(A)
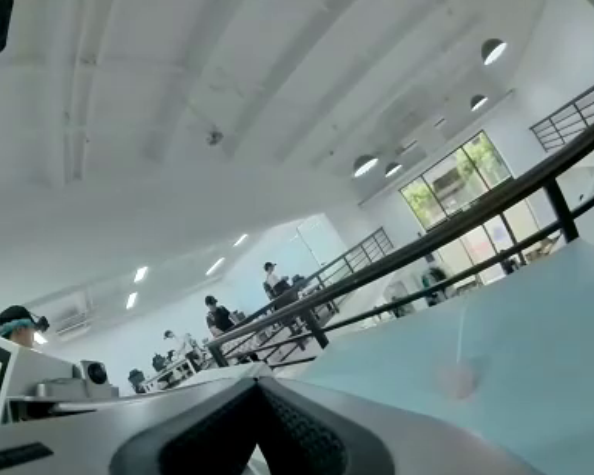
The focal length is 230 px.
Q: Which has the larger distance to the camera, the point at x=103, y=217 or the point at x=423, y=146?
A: the point at x=423, y=146
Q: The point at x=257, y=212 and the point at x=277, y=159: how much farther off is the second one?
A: 105 cm
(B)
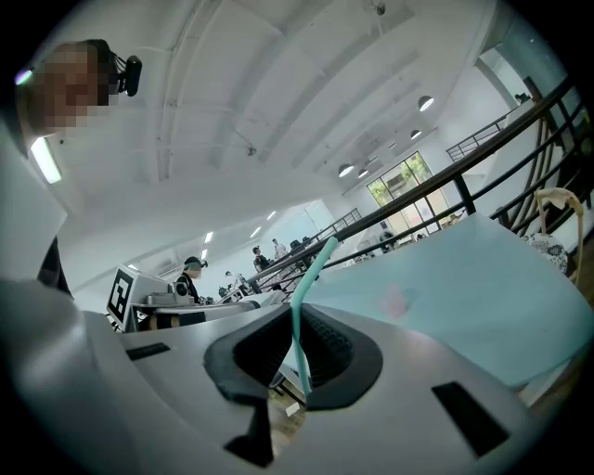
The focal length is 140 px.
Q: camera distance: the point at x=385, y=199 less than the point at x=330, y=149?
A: no
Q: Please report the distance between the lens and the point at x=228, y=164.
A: 322 cm
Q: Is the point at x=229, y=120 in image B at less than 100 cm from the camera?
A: no
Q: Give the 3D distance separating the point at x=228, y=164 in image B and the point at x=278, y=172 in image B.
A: 184 cm
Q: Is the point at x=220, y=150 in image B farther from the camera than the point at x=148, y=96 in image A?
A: yes
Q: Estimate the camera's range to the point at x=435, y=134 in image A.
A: 626 cm
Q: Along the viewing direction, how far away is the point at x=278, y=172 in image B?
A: 458 cm
